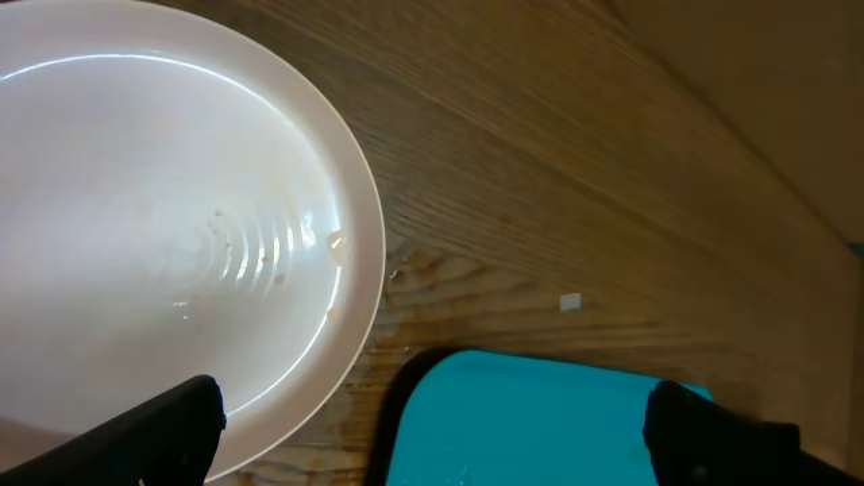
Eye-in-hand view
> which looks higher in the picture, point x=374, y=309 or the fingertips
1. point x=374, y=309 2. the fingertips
1. point x=374, y=309
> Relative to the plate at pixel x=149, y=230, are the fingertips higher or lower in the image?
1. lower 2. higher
1. lower
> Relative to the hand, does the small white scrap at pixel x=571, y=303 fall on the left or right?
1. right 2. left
1. right
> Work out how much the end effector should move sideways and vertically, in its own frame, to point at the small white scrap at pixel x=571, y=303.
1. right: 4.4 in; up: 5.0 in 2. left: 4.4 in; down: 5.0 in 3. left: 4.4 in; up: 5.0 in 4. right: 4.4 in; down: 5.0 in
4. right: 4.4 in; down: 5.0 in
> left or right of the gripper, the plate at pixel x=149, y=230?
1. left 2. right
1. left
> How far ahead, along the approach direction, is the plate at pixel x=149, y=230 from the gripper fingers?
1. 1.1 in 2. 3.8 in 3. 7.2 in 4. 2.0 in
2. 3.8 in
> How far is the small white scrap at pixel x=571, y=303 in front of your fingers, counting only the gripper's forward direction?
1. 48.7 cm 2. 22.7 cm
2. 22.7 cm
